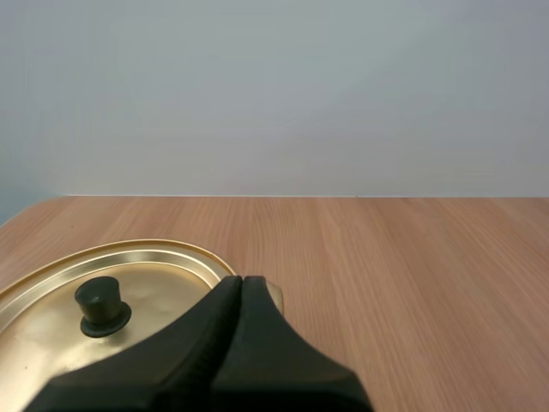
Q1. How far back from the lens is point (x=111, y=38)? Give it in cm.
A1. 39.6 cm.

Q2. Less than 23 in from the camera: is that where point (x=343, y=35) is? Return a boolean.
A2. True

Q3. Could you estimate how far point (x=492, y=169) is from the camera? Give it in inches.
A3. 19.2 in.

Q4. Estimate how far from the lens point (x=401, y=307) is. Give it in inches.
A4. 12.3 in.

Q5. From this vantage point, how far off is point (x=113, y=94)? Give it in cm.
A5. 43.0 cm.

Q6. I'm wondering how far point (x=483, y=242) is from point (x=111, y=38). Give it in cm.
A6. 51.4 cm.

